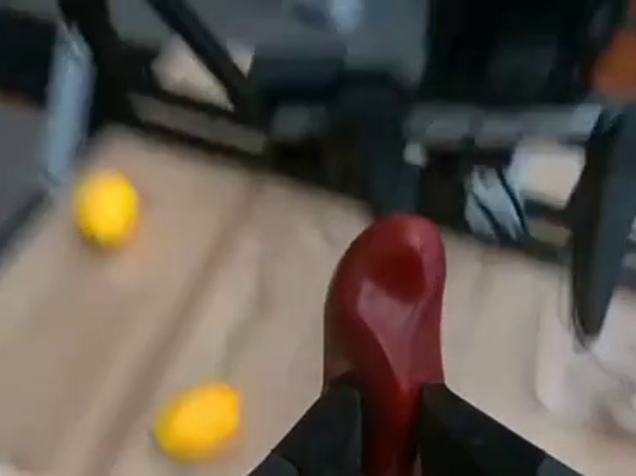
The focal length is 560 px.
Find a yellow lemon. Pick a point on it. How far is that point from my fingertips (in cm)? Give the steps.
Where the fingertips would meet: pixel (396, 406), depth: about 10.9 cm
Yellow lemon: pixel (201, 418), depth: about 39.7 cm
Forward = object depth - fingertip depth = 39.7 - 10.9 = 28.8 cm
Right of the fingertips: about -11.0 cm
Down from the fingertips: about 5.8 cm
Distance = sqrt(forward^2 + right^2 + down^2) = sqrt(28.8^2 + (-11.0)^2 + 5.8^2) = 31.4 cm
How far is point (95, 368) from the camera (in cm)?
45.6
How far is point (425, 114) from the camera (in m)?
0.197
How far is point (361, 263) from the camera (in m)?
0.109
